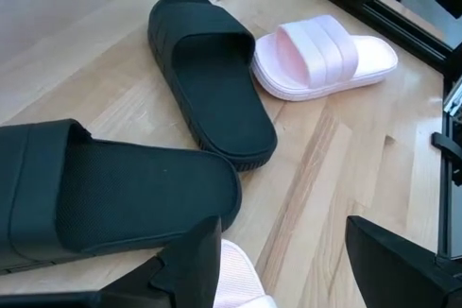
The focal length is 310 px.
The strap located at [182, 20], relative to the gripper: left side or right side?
I'd say left.
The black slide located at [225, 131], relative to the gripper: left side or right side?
I'd say left.
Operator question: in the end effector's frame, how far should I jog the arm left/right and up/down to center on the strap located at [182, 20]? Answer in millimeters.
Move 82 millimeters left and 94 millimeters up.
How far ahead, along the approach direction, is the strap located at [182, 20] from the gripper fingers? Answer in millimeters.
Around 231 millimeters forward.
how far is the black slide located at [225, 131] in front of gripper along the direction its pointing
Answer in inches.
7 inches in the pointing direction.
